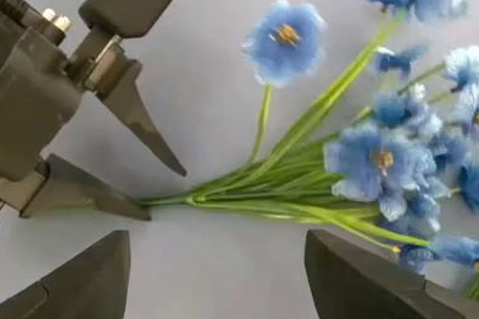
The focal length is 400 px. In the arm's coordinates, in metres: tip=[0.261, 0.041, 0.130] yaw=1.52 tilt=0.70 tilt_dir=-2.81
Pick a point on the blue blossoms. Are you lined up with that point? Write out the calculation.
Blue blossoms: pixel (413, 150)
Where the gripper would land, going straight down: (280, 278)
Error right in the image ~ 0.071 m
Error up in the image ~ 0.058 m
Image right, in the arm's axes = (cos(yaw), sin(yaw)) = (cos(1.52), sin(1.52)) = (0.051, 0.999)
Image up, in the arm's axes = (-sin(yaw), cos(yaw)) = (-0.999, 0.051)
Move = error right * image right + error up * image up = 0.071 * (0.051, 0.999) + 0.058 * (-0.999, 0.051) = (-0.054, 0.074) m
Target = tip + move = (0.261, 0.041) + (-0.054, 0.074) = (0.207, 0.115) m
Length of the move = sqrt((-0.054)**2 + 0.074**2) = 0.092 m
Lined up (within 0.02 m)? 0.092 >= 0.02, so no
